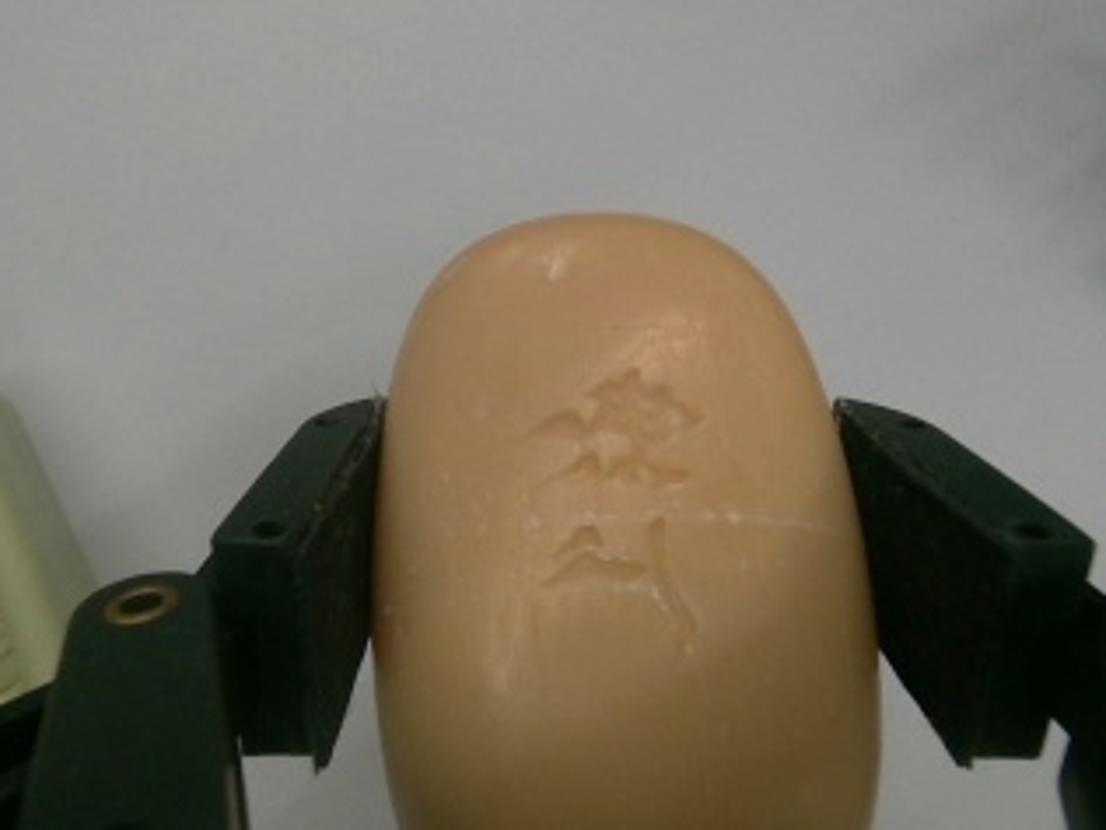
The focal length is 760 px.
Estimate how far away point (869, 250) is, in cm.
23.7
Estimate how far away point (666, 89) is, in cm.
27.2
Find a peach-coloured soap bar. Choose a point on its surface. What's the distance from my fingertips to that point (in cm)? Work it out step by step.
Where the fingertips would meet: pixel (593, 460), depth ≈ 11.4 cm
Peach-coloured soap bar: pixel (628, 660), depth ≈ 7.1 cm
Ahead = object depth - fingertip depth = 7.1 - 11.4 = -4.3 cm
Right of the fingertips ≈ 0.0 cm
Down from the fingertips ≈ 1.6 cm
Straight-line distance = √(ahead² + right² + down²) = √((-4.3)² + 0.0² + 1.6²) = 4.6 cm
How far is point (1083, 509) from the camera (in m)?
0.194
